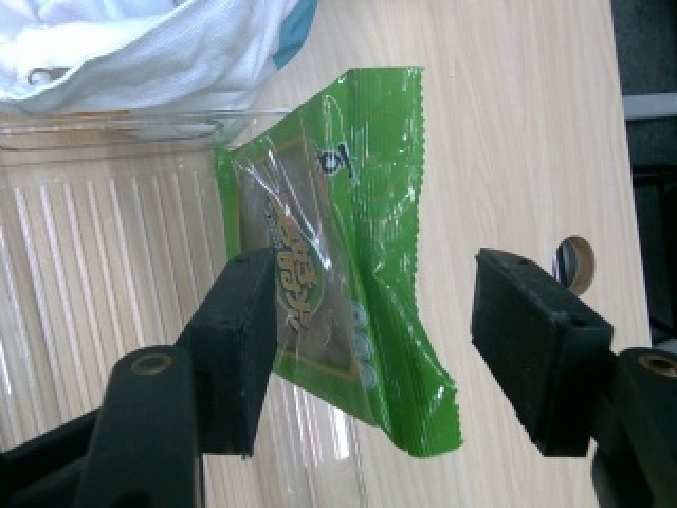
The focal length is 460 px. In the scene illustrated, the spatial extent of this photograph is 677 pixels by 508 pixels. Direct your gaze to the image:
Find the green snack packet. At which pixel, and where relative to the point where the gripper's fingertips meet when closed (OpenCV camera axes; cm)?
[354, 276], offset (-0.3, 0.0, 2.4)

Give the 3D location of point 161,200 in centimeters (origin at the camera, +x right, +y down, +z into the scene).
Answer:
(-9.4, -2.9, 24.4)

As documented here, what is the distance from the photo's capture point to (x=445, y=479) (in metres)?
0.33

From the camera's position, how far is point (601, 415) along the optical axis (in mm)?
70

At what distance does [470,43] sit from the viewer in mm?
322

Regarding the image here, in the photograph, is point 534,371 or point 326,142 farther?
point 326,142

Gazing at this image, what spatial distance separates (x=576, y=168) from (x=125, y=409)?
1.279 feet

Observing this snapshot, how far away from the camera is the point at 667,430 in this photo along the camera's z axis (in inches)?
2.13

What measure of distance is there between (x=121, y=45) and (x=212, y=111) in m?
0.08

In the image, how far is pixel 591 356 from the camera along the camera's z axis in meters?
0.07

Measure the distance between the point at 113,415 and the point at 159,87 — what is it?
0.467 feet

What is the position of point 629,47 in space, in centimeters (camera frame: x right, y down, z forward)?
(82.5, -58.5, 129.8)

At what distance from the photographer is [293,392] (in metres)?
0.28

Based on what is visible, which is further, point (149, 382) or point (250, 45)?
point (250, 45)

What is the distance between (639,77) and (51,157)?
1.55 m

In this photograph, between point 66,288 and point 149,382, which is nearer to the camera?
point 149,382

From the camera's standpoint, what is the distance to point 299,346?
0.614 feet

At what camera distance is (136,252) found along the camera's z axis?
0.24m
